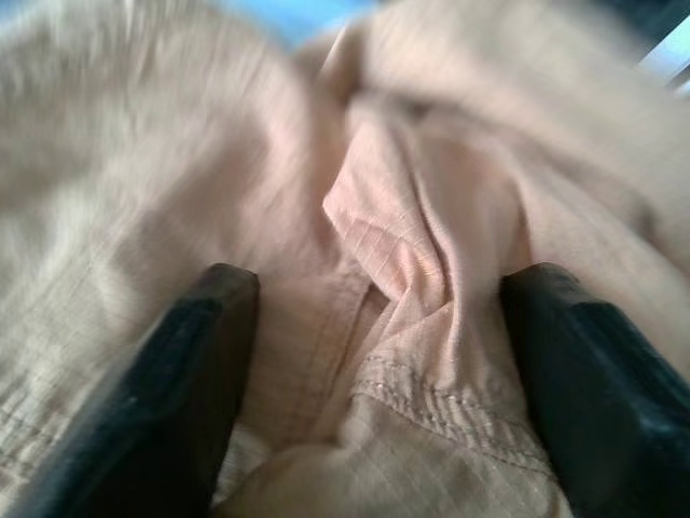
**Question:** is the tan garment located at 411,215 nearer to camera compared to point 189,136
**Answer:** yes

**Question:** Depth estimate for point 236,111, please. Measure in centimeters. Tell me briefly.
**Answer:** About 11.6 cm from the camera.

